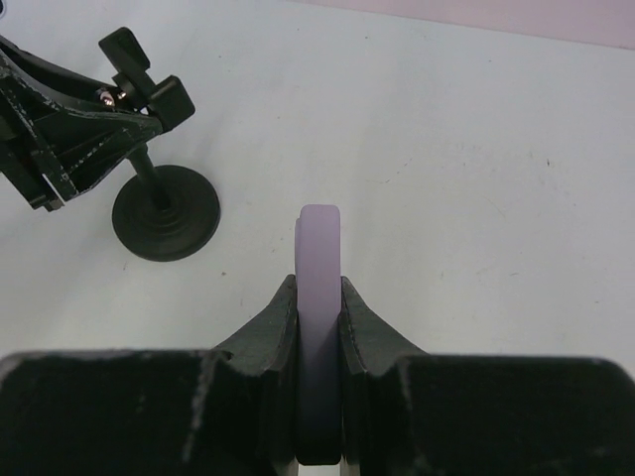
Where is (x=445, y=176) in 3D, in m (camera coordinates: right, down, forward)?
(0.148, -0.078, 0.463)

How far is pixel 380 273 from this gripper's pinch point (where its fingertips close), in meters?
0.266

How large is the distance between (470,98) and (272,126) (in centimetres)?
26.8

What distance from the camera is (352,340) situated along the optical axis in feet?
0.281

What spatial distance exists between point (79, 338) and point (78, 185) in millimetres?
184

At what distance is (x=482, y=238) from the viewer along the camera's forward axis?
1.405 feet

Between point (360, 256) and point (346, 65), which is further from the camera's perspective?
point (346, 65)

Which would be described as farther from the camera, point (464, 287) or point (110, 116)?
point (464, 287)

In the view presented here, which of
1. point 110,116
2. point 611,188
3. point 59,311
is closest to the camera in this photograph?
point 110,116

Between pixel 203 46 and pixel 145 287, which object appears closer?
pixel 145 287

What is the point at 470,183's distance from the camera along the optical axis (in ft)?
1.507

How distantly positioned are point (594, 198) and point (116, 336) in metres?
0.547

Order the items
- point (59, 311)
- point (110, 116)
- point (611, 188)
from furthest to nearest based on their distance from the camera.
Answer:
point (611, 188)
point (59, 311)
point (110, 116)

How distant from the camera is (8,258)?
0.403 meters

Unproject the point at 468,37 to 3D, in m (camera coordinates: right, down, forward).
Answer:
(0.218, -0.303, 0.571)

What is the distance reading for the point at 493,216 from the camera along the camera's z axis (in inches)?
17.36

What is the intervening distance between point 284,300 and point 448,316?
1.028 feet

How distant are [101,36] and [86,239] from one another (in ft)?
1.081

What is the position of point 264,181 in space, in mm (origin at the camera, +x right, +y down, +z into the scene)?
(-67, -69, 452)

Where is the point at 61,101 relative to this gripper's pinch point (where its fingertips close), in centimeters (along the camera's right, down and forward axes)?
(-15.0, -9.7, 7.2)

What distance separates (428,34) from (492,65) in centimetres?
10.6

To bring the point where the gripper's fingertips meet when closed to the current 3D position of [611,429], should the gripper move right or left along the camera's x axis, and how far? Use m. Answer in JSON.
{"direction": "right", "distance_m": 0.024}

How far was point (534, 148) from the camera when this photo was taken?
48.5cm

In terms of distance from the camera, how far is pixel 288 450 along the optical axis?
0.085 meters

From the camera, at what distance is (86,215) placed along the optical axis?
0.427m

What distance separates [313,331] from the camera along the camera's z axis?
102 millimetres

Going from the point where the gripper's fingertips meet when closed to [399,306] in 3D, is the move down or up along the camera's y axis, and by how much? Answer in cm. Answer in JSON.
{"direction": "down", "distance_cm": 5.0}
